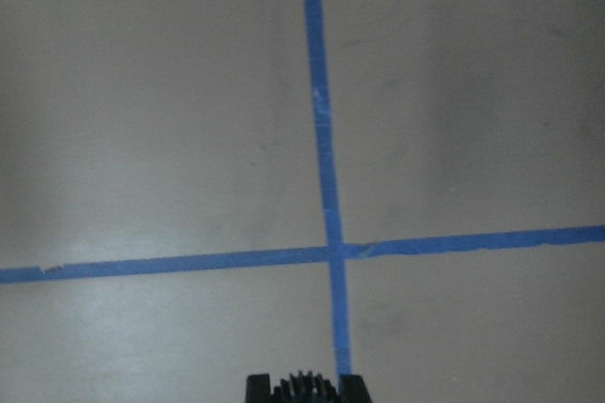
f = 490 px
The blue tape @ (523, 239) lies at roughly 29.4 cm from the camera.
